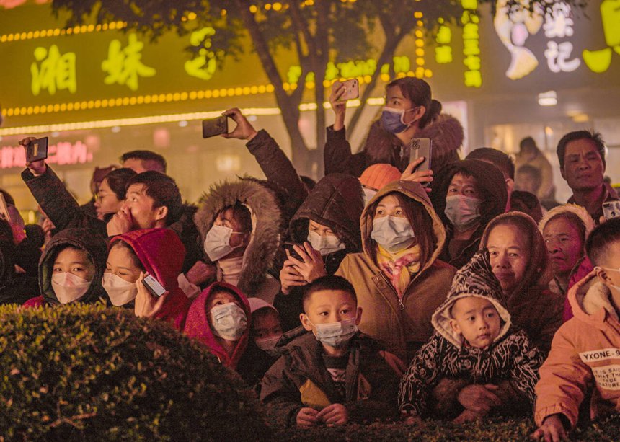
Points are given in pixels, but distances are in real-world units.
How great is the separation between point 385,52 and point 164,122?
2.76 m

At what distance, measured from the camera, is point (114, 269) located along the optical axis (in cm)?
582

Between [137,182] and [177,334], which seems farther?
[137,182]

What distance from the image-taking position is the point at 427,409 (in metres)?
4.93

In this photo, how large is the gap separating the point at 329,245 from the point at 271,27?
4670mm

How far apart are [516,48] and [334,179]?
383 cm

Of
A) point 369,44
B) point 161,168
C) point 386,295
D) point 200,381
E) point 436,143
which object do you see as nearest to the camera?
point 200,381

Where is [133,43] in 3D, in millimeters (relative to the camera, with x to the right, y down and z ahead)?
(-2051, -2064, 10609)

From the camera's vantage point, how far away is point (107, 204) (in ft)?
23.1

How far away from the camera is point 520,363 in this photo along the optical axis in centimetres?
474

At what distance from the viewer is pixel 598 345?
4.61 meters

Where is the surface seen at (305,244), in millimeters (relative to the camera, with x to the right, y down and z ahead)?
(-30, 146, 5754)

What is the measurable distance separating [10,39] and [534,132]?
607 cm

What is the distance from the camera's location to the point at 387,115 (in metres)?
6.46

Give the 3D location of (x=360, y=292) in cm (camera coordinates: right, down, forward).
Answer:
(30, 43, 551)

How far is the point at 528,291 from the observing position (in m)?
5.25

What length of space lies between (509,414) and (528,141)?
486 cm

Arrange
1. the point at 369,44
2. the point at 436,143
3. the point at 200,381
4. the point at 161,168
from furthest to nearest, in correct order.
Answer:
the point at 369,44
the point at 161,168
the point at 436,143
the point at 200,381

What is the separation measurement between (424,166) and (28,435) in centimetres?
294

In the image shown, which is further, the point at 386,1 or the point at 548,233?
the point at 386,1

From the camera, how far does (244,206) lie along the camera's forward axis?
249 inches

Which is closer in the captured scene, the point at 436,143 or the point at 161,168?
the point at 436,143

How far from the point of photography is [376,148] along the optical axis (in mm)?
6582
